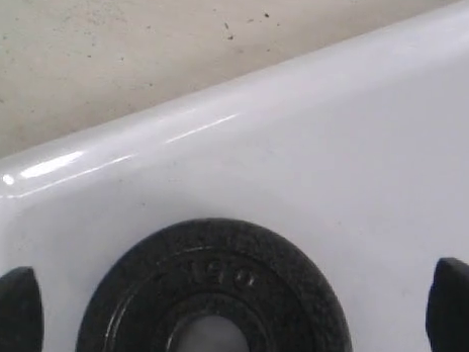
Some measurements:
If the camera swivels sideways, in which direction, right or left, is the white tray @ (x=396, y=149) lost before it is ever centred?
Left.
If you swept your gaze across the photo from one side edge to the other, which edge, left or right, should you start from to reach the white tray @ (x=396, y=149) as late as possible?
Left.
